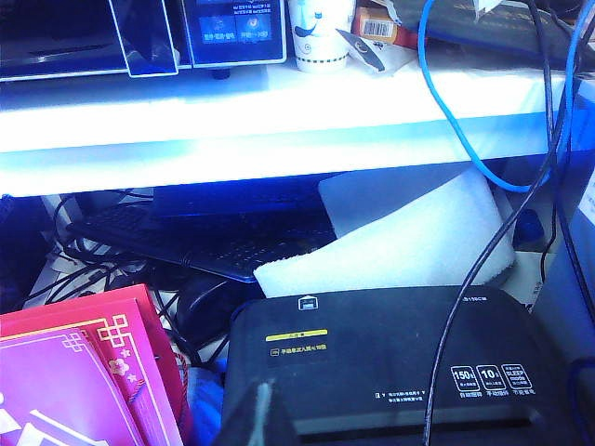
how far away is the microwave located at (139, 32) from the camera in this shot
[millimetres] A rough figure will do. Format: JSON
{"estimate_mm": 306}
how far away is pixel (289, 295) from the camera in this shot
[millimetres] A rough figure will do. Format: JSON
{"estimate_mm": 520}
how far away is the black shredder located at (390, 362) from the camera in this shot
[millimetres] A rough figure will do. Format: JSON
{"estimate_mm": 415}
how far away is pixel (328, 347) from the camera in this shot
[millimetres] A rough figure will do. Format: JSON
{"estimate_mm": 432}
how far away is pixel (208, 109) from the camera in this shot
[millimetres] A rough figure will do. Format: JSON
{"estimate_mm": 365}
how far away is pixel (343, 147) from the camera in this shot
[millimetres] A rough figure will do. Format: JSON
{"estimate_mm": 414}
